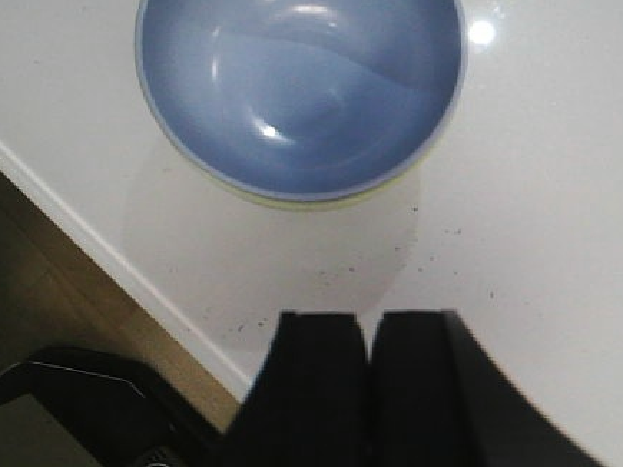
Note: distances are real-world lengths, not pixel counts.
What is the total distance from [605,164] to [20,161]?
0.28m

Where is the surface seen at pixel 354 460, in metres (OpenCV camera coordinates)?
(0.005, 0.025, 0.081)

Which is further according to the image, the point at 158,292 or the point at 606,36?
the point at 606,36

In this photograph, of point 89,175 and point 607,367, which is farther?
point 89,175

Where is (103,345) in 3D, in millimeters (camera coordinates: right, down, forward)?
(-284, 152, 1011)

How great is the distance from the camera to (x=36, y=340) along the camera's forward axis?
3.336 ft

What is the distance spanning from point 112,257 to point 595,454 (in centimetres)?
23.3

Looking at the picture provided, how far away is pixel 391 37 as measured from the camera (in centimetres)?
32.3

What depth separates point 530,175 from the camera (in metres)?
0.34

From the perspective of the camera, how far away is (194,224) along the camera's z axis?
0.34 m

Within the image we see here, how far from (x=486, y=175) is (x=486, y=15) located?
9.0 centimetres

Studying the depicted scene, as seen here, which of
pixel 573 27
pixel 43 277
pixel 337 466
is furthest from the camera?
pixel 43 277

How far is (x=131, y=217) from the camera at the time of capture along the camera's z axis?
0.34 m

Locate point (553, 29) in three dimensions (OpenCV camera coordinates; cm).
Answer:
(12.7, -10.7, 35.8)

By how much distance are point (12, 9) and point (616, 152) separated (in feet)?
1.04

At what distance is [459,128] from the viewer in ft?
1.14

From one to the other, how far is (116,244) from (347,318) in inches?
9.86

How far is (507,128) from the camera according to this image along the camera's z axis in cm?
34.5

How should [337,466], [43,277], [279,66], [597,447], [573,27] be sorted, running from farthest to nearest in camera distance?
[43,277]
[573,27]
[279,66]
[597,447]
[337,466]

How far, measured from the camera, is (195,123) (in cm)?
30.3

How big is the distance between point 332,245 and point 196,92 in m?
0.09

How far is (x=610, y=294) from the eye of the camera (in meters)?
0.32

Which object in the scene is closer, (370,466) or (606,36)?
(370,466)
